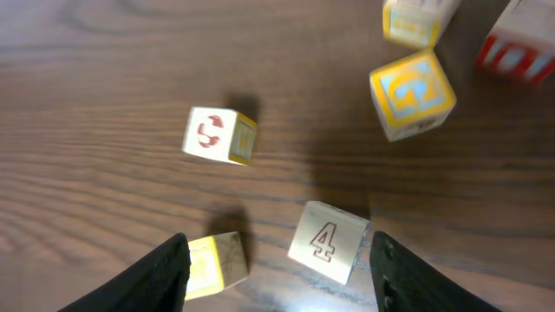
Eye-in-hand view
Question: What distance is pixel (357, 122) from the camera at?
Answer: ~0.167 m.

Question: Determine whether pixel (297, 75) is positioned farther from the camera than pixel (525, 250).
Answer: Yes.

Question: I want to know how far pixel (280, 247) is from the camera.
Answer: ~0.172 m.

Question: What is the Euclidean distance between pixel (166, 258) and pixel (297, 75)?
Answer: ~0.144 m.

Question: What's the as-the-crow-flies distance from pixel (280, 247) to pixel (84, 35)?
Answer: ~0.288 m.

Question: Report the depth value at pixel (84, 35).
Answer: ~0.283 m.

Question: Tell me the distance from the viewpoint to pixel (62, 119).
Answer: ~0.273 m.

